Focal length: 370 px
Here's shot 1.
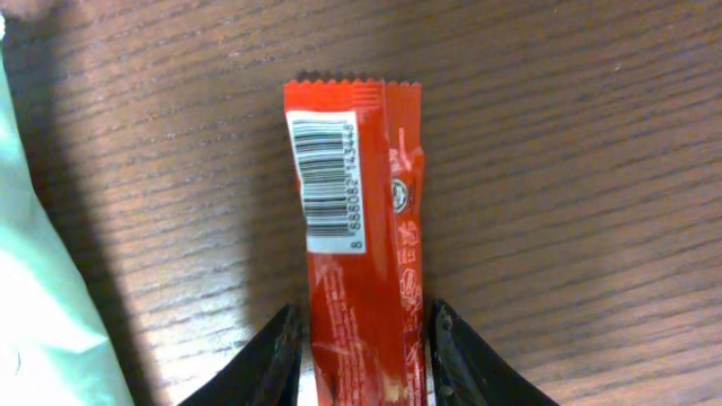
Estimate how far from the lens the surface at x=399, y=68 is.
3.6 inches
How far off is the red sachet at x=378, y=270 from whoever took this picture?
3.2 inches
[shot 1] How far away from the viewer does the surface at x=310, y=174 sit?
3.3 inches
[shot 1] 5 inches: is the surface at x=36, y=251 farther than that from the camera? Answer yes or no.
No
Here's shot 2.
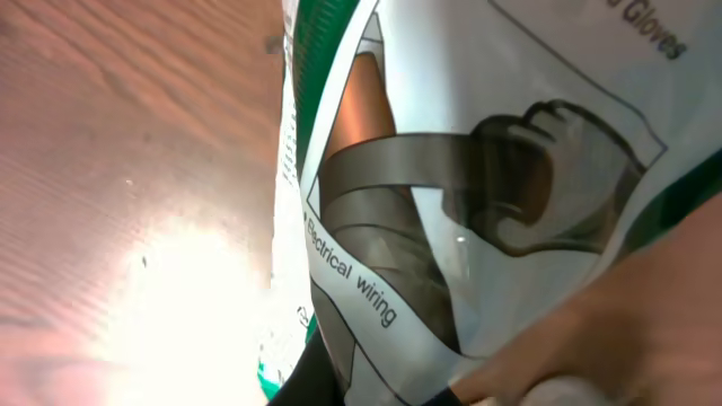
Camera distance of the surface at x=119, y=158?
10.3 inches
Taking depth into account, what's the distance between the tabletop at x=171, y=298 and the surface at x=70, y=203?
3.9 inches
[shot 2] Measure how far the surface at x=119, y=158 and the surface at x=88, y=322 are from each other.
5.0 inches
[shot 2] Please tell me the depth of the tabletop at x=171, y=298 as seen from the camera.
10.9 inches
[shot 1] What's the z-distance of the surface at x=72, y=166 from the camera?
3.7 inches
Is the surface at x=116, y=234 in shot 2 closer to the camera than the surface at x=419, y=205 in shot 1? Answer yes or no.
No
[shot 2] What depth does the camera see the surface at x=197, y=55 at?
10.1 inches
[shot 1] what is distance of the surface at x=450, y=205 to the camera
3.7 inches
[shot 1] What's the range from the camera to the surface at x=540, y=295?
3.8 inches
